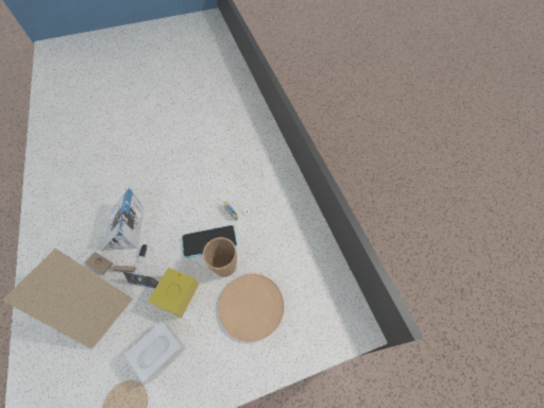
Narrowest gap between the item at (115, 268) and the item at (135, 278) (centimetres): 1.6 cm
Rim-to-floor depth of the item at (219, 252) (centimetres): 9.3 cm
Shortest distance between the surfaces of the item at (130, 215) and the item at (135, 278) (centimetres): 8.6 cm
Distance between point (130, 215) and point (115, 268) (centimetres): 14.9 cm
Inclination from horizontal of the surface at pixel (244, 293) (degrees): 0°
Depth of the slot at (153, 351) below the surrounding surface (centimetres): 1.5 cm
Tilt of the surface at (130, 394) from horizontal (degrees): 0°
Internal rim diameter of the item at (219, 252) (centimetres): 7.6 cm
